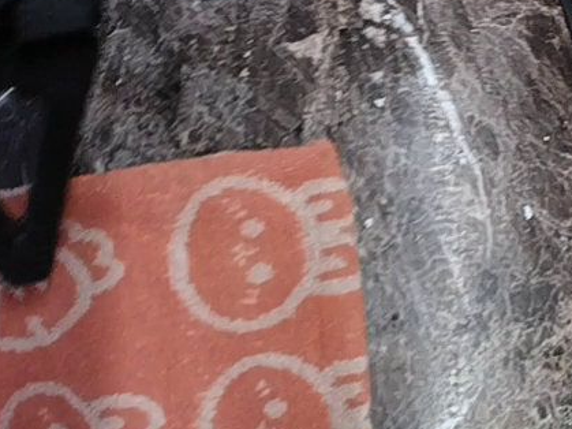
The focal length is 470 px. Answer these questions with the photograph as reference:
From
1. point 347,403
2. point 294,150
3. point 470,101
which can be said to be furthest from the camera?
point 470,101

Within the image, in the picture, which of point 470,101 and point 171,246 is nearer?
point 171,246

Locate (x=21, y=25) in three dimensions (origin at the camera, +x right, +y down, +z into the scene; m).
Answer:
(-0.052, -0.039, 0.079)

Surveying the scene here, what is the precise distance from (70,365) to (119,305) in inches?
1.07

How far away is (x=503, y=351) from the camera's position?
153 millimetres

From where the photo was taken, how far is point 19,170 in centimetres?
17.0

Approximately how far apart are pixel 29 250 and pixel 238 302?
0.217 ft

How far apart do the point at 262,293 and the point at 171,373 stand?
3.9 centimetres

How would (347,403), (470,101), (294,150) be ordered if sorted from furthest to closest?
(470,101) → (294,150) → (347,403)

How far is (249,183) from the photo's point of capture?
14.9 centimetres

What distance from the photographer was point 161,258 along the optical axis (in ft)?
0.48

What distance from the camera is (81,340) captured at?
0.14m

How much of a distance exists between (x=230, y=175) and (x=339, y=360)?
0.219ft

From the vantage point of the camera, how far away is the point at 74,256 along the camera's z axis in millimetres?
146

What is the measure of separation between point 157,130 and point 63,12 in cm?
9.2

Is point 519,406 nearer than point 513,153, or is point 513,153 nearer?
point 519,406

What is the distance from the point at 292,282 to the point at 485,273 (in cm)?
7.2

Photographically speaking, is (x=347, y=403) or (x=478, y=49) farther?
(x=478, y=49)

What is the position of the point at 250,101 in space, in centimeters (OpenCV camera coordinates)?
(-1.3, -4.3, 17.5)

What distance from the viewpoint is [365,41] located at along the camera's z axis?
181 millimetres

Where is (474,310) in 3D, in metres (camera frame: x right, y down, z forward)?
(0.068, 0.034, 0.156)

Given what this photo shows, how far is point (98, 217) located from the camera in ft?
0.49

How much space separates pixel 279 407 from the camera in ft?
0.43
